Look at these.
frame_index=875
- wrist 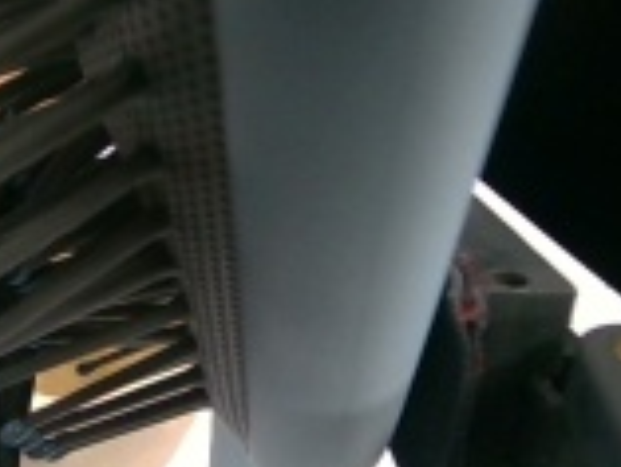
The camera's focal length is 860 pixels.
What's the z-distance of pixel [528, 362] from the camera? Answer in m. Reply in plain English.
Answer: About 0.091 meters from the camera.
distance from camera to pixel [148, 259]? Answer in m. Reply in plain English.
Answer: The depth is 0.078 meters.
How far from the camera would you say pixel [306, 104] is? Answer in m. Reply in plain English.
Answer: 0.056 meters.
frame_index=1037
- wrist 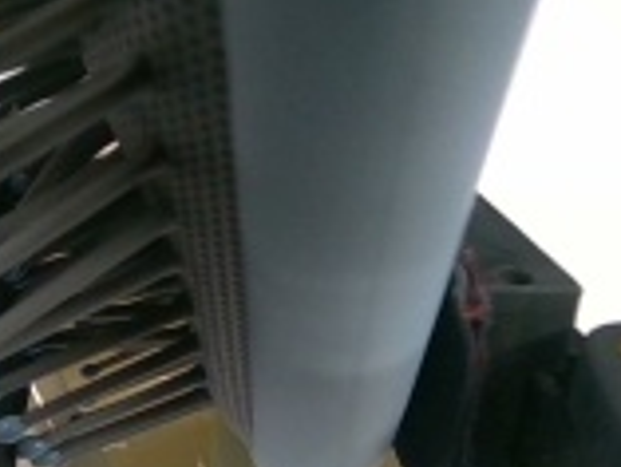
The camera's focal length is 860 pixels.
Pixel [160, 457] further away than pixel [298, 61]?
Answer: Yes.
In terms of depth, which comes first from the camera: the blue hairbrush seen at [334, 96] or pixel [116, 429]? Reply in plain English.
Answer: The blue hairbrush seen at [334, 96], I think.
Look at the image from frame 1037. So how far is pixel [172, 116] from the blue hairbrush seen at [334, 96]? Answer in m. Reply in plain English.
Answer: That's roughly 0.014 meters.
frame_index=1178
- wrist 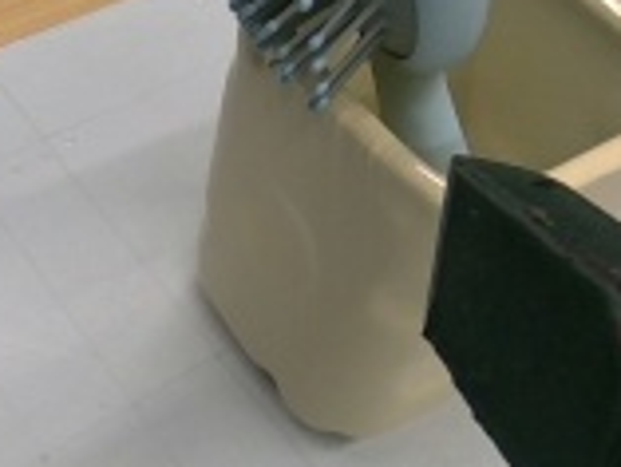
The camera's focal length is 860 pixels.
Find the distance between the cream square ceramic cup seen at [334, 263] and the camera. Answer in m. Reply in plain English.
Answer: Around 0.193 meters.
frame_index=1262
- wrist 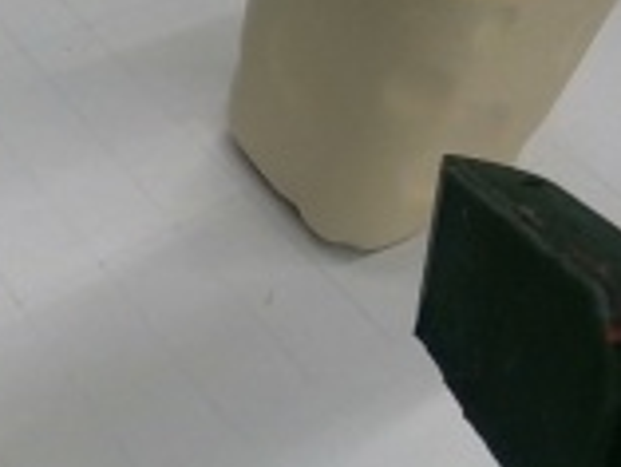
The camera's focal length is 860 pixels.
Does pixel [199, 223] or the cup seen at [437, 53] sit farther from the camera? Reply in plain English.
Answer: That's pixel [199, 223].
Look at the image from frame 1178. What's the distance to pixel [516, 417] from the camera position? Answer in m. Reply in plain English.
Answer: That's 0.100 meters.
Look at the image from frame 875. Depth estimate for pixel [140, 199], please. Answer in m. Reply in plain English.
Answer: Depth: 0.075 meters.
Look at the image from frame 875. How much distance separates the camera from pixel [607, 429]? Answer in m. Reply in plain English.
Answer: About 0.078 meters from the camera.
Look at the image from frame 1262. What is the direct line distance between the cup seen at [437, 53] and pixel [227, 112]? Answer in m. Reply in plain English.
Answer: Roughly 0.118 meters.
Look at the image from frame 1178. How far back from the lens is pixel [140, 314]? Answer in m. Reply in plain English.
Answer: Roughly 0.258 meters from the viewpoint.
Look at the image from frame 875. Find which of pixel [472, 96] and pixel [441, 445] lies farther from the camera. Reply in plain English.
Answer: Farther: pixel [441, 445]
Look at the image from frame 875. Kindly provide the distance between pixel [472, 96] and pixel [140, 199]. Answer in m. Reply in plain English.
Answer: approx 0.031 meters
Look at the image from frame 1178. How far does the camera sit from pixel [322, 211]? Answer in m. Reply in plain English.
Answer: About 0.186 meters.
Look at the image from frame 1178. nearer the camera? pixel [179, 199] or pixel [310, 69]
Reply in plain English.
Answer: Pixel [310, 69].
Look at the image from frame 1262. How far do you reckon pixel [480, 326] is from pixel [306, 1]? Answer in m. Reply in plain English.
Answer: 0.160 meters
